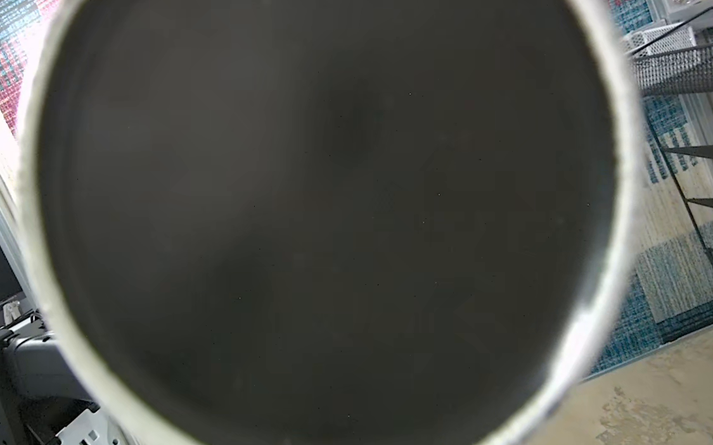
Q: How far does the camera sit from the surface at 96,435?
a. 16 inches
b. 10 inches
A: a
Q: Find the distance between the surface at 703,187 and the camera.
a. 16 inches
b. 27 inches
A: b
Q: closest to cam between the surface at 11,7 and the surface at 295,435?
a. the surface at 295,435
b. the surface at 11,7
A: a
